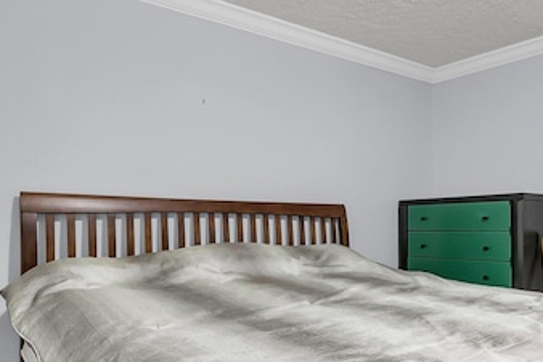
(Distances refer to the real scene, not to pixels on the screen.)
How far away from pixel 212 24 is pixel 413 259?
2.22 meters

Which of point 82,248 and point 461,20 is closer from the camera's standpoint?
point 82,248

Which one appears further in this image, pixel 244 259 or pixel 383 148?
pixel 383 148

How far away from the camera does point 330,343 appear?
1294 mm

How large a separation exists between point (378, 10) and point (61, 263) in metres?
2.30

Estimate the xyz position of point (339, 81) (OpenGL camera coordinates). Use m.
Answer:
(0.51, 0.71, -3.79)

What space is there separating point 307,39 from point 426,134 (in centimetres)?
142

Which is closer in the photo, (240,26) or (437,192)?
(240,26)

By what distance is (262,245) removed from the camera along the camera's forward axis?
8.92ft

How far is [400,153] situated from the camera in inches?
163

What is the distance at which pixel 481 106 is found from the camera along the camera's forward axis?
4.00 meters

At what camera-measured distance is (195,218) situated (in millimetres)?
2994

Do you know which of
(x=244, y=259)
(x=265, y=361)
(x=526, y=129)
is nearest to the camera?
(x=265, y=361)

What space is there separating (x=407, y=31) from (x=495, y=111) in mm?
1015

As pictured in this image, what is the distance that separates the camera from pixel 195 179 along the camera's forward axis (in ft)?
10.1

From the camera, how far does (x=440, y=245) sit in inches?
144

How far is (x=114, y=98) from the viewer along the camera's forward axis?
112 inches

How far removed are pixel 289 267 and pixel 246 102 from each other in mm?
1198

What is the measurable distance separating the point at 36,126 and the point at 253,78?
1.32 metres

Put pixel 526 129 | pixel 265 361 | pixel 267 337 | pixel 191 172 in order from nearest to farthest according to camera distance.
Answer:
pixel 265 361
pixel 267 337
pixel 191 172
pixel 526 129

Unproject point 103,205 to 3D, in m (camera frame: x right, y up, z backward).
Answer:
(-0.84, -0.13, -2.67)

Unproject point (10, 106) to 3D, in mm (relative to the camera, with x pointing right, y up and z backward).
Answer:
(-1209, 331, -2565)

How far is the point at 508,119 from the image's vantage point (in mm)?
3805
